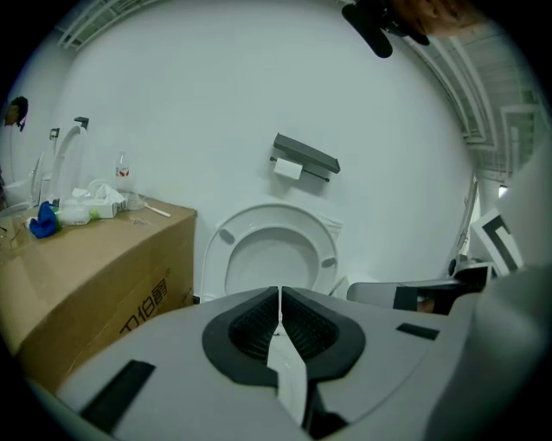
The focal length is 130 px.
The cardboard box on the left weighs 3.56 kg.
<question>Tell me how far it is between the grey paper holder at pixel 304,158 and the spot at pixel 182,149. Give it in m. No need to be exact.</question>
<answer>0.54 m</answer>
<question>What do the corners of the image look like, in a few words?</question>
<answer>Dark and rounded off</answer>
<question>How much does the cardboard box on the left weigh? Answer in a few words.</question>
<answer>3.56 kg</answer>
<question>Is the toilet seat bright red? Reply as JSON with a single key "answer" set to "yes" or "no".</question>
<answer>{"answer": "no"}</answer>
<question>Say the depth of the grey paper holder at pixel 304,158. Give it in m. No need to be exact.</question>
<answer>0.47 m</answer>
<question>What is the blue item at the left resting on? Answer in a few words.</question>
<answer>A cardboard box</answer>
